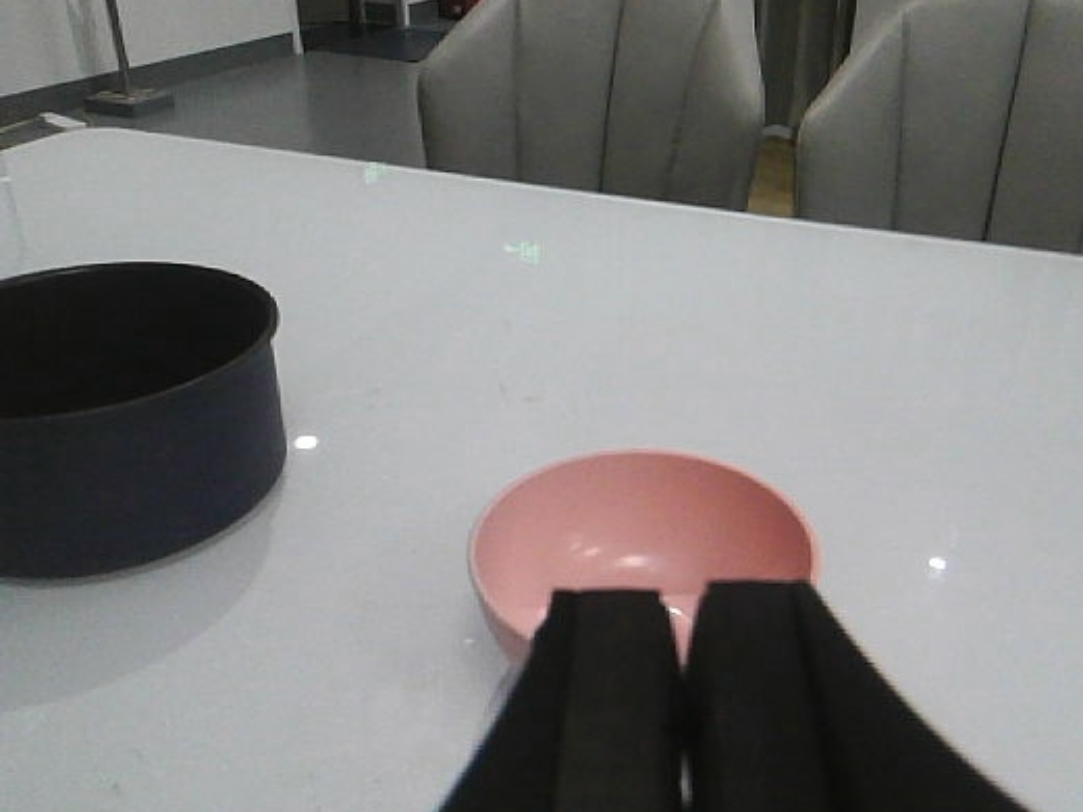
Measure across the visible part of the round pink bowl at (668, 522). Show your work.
Real size ≈ 13.3 cm
Edges: (470, 559), (813, 546)
Size in pixels = √((813 - 470)² + (559 - 546)²) = 343 px
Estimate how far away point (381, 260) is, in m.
0.802
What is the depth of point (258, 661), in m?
0.410
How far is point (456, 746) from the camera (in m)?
0.374
